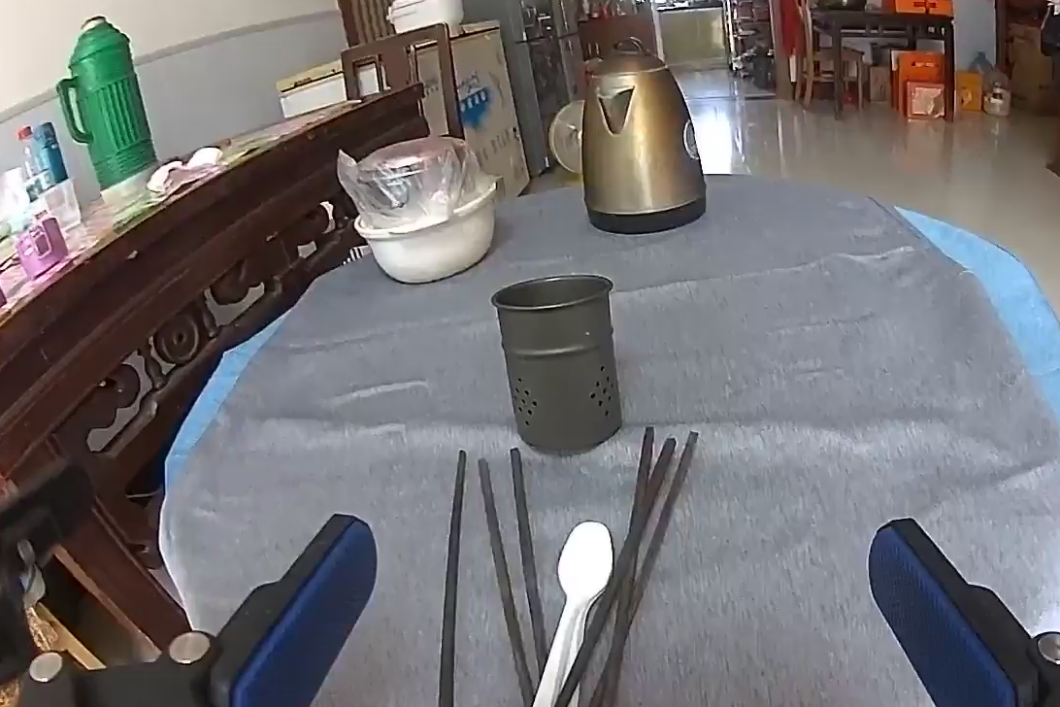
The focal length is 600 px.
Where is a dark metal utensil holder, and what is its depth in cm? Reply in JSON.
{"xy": [557, 367], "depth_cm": 38.7}
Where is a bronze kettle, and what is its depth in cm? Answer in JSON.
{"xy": [645, 148], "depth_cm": 67.2}
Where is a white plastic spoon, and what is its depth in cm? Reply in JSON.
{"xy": [568, 628], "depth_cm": 28.5}
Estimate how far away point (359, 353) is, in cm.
56.3
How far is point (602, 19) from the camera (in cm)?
421.0
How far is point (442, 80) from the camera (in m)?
1.647
